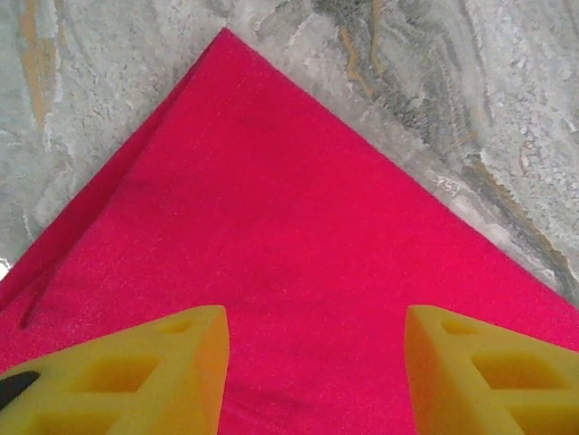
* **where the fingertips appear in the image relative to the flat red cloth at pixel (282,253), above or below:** below
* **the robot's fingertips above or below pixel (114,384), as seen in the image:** above
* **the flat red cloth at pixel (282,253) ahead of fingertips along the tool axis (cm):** 7.2
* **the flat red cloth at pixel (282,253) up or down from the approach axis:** down
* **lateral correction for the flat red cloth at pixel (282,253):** left
